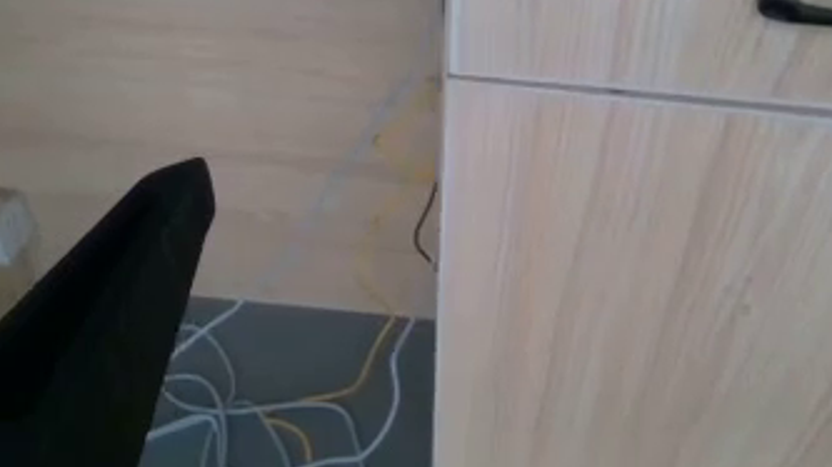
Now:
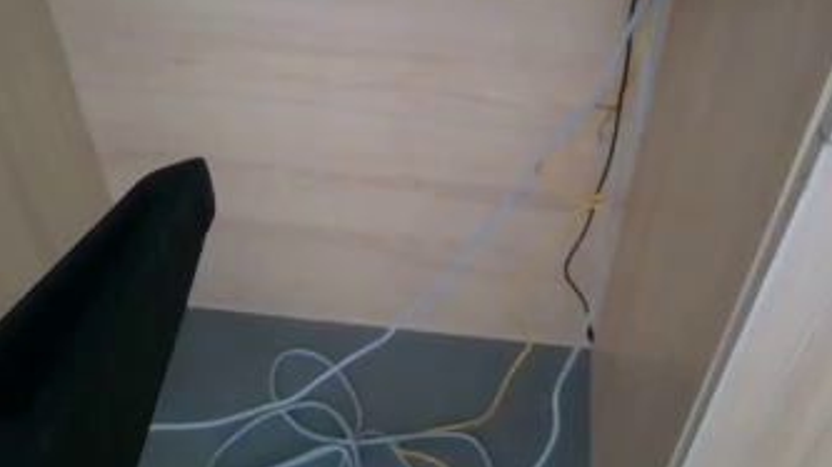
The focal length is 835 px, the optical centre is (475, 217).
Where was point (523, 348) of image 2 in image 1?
[386, 320]
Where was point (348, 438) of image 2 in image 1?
[218, 408]
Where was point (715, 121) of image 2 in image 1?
hidden
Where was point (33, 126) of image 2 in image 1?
out of view
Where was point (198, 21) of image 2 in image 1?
[47, 0]
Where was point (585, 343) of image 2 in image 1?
hidden
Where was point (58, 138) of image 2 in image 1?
out of view
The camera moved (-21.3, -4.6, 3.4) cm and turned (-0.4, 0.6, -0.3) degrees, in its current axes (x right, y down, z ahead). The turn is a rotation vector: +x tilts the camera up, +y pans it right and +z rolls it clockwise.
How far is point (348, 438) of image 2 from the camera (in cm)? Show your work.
In image 1: (218, 408)
Lens distortion: small
Corrected for the turn = (218, 408) rotated by (0.4, -0.6, 0.3) degrees = (208, 401)
Shift in x = 208 - 348 = -140 px
Pixels from centre = 208 - 475 = -267 px
Depth = (focal length * move right - pixels from centre * move ahead) / shift = (835 * (-21.3) - (-267) * 3.4) / (-140) = (-17785.5 - (-907.8)) / (-140) = -16877.7 / (-140) = 120.6 cm
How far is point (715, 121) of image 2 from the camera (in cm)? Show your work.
In image 1: hidden, so can't triangulate
Estimated depth ≈ 66.9 cm
